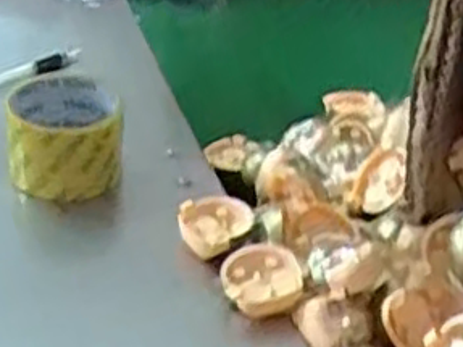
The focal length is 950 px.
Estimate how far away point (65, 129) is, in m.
0.680
